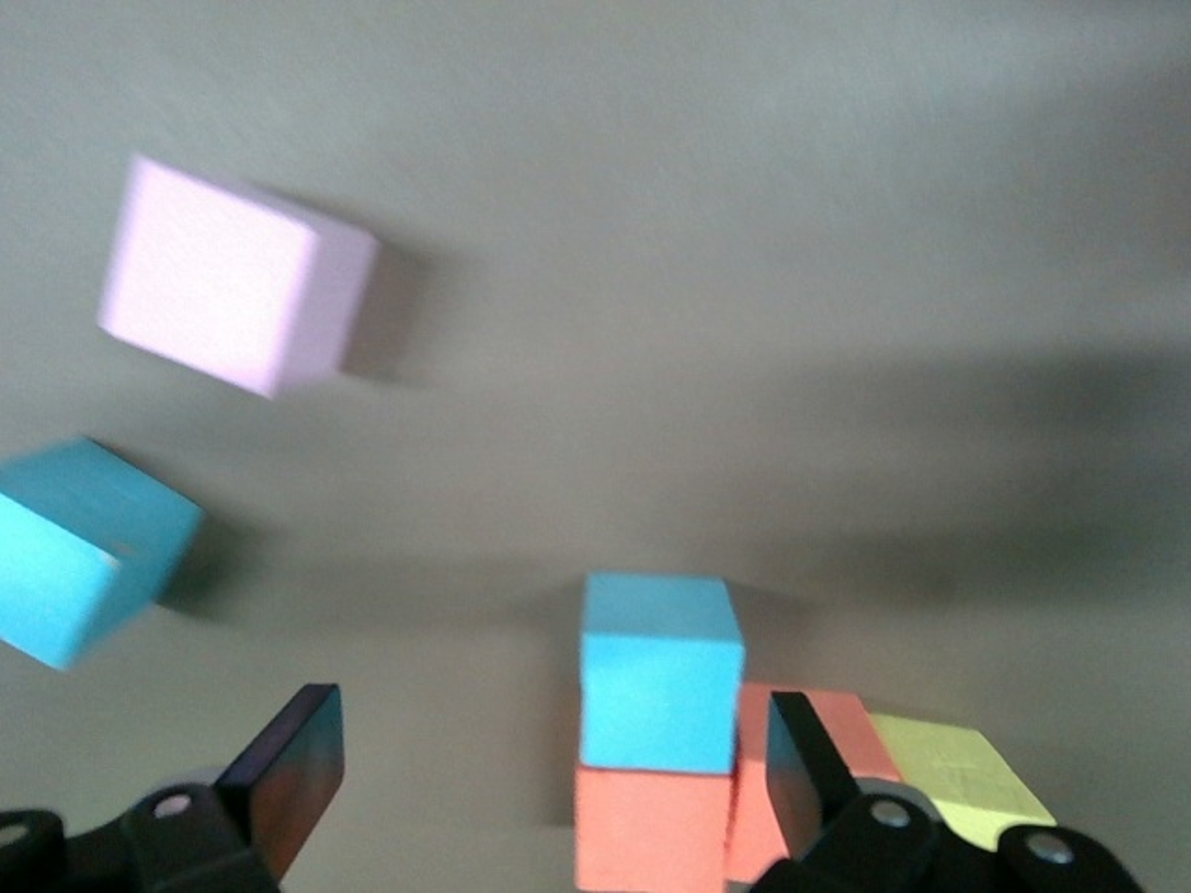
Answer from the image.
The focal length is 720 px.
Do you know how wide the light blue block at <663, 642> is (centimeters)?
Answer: ~6.1 centimeters
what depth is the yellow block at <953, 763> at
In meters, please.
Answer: ~0.310 meters
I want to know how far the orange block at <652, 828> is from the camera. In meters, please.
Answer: ~0.295 meters
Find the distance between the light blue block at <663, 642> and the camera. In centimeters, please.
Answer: ~27.2 centimeters
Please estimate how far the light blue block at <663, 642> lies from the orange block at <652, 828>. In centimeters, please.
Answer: ~8.6 centimeters
